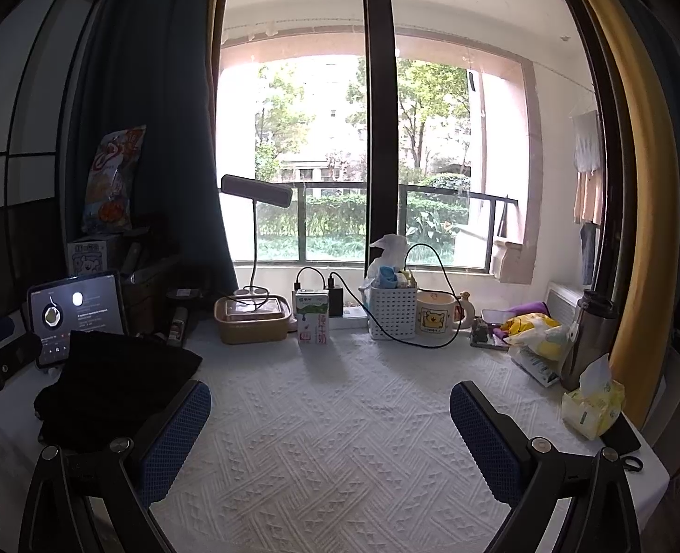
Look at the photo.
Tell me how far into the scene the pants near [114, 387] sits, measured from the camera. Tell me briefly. Approximately 11.6 inches.
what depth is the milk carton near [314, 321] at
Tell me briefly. That's 22.2 inches.
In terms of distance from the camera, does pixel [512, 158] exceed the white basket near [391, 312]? Yes.
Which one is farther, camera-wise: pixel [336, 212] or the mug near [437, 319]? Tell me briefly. Pixel [336, 212], by depth.
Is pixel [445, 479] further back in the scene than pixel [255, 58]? No.
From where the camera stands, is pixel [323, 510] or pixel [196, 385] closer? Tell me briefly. Pixel [196, 385] is closer to the camera.
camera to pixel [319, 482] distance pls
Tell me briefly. About 10.1 inches from the camera.
